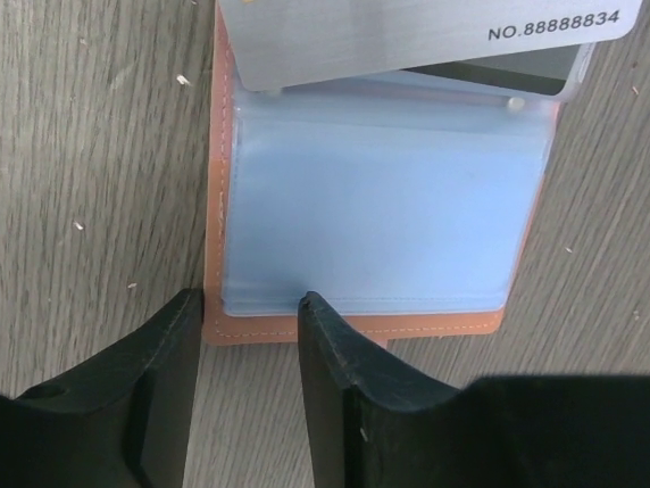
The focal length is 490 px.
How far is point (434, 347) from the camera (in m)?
0.175
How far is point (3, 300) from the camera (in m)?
0.141
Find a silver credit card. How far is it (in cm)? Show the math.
Pixel: (327, 18)
Endpoints: (226, 25), (633, 25)
Size in the image = 633 - 226 = 407 px
Physical size ≈ 8.7 cm
Depth = focal length · physical size / size in the image = 490 · 8.7 / 407 = 10.5 cm
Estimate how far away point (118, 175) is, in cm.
13.4
